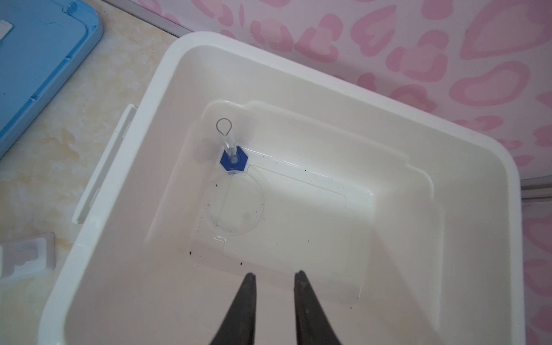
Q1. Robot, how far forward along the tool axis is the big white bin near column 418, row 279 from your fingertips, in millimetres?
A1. About 84 mm.

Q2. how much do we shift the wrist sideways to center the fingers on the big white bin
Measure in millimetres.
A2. Right by 169 mm.

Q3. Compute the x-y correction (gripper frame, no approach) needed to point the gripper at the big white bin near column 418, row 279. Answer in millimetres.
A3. Right by 169 mm and down by 116 mm.

